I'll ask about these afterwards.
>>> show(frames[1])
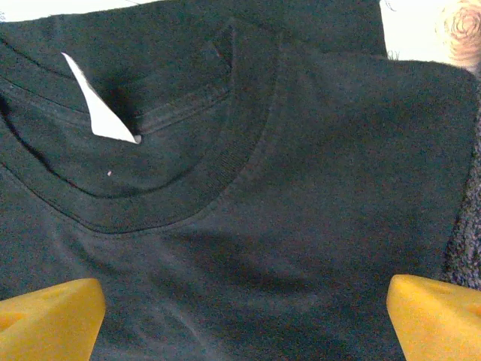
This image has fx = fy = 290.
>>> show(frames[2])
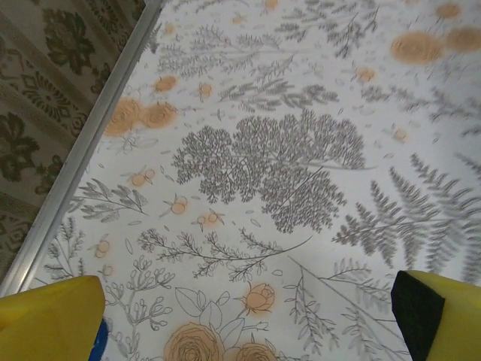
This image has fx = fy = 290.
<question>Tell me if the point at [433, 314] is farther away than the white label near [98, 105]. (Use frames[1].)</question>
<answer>no</answer>
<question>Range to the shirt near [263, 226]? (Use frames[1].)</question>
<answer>15.8 cm</answer>
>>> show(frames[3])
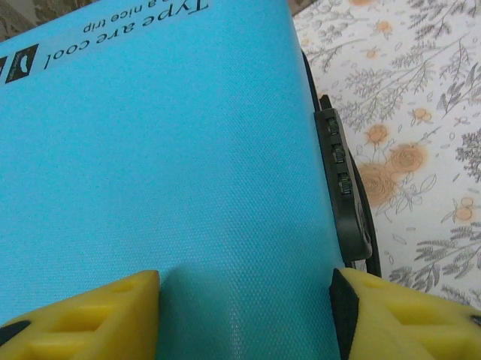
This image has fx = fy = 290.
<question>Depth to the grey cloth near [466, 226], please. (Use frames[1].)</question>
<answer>13.6 cm</answer>
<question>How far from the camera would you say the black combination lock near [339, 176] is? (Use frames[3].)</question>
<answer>11.4 cm</answer>
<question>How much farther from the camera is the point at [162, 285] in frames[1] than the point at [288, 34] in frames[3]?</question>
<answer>3.9 cm</answer>
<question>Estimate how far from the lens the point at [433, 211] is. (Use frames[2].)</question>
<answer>19.7 cm</answer>
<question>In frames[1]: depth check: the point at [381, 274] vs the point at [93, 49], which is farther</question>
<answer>the point at [93, 49]</answer>
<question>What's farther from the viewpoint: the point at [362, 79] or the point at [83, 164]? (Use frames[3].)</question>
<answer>the point at [362, 79]</answer>
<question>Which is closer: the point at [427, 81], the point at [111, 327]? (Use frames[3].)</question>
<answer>the point at [111, 327]</answer>
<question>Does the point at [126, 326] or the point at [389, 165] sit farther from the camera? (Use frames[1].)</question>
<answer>the point at [126, 326]</answer>
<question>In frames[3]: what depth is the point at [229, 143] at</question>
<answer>10.8 cm</answer>
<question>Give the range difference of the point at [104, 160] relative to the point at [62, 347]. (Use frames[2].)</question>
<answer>19.3 cm</answer>
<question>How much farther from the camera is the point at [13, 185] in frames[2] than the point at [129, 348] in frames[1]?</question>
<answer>11.0 cm</answer>
